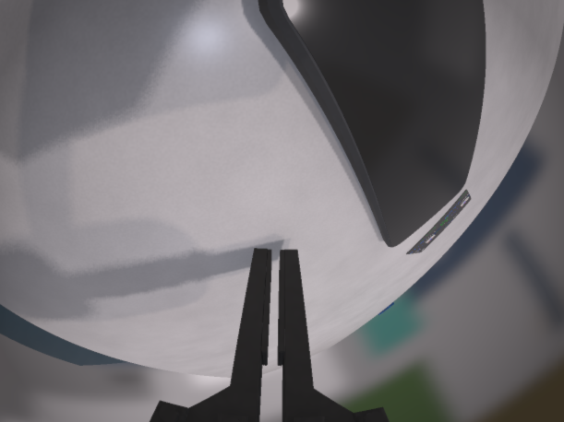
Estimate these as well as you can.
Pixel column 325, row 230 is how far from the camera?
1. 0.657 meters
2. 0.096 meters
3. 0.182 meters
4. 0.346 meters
2

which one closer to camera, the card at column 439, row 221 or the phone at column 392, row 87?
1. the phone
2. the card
1

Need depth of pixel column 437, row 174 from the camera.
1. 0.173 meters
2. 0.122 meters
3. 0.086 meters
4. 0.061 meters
3

